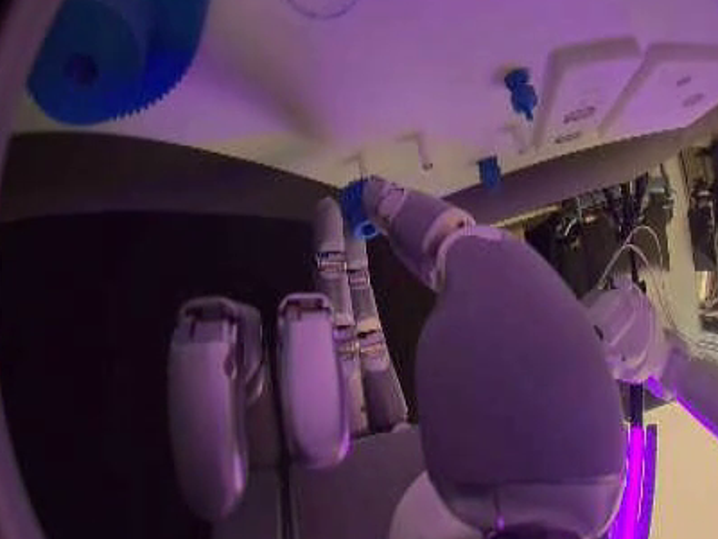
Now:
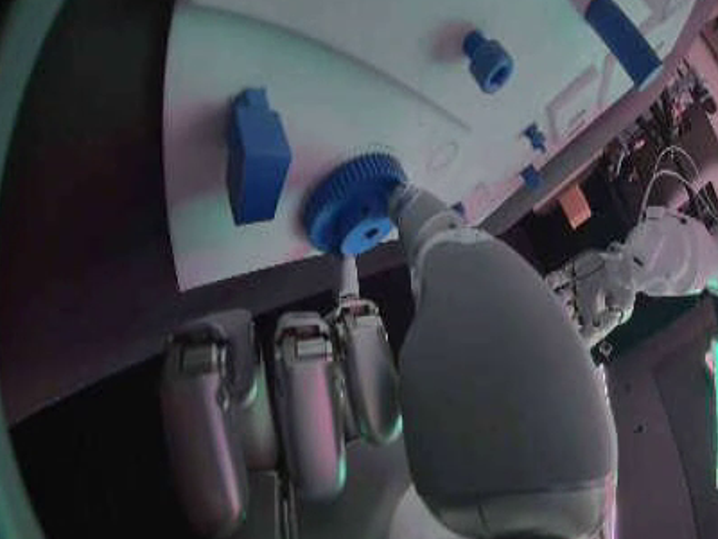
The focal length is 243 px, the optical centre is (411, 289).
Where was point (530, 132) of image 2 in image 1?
[516, 78]
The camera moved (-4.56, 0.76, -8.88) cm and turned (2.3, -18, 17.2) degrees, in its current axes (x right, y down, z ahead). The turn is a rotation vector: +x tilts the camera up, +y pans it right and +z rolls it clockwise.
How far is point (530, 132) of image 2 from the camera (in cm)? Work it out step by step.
Same point in image 1: (516, 78)
Lens distortion: too large to triangulate
Depth by eye ≈ 17.4 cm
